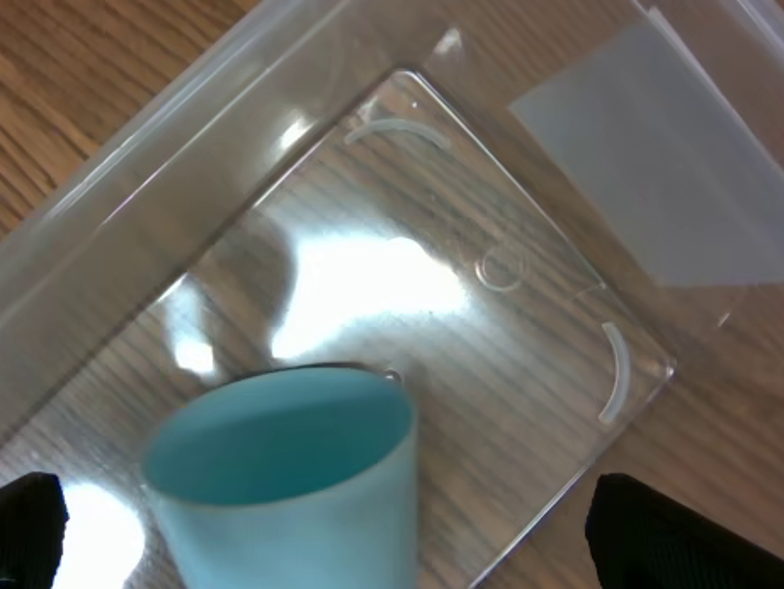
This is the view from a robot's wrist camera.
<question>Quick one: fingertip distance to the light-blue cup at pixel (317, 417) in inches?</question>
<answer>3.8 inches.</answer>
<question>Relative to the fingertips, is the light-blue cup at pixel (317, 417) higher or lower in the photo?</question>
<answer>Higher.</answer>
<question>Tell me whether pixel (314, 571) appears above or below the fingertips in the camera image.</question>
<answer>Below.</answer>
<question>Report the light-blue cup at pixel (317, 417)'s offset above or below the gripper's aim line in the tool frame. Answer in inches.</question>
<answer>Down 1.8 inches.</answer>
